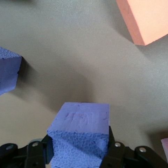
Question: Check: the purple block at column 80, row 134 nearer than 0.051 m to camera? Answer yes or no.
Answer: no

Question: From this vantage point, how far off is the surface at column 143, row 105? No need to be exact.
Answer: About 21 cm.

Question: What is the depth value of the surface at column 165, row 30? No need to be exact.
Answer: Around 13 cm.

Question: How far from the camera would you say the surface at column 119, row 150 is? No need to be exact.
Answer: I'd say 11 cm.

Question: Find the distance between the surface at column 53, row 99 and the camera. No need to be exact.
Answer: I'd say 23 cm.

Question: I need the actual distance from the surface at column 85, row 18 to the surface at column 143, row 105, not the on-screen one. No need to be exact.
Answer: Around 16 cm, point to point.

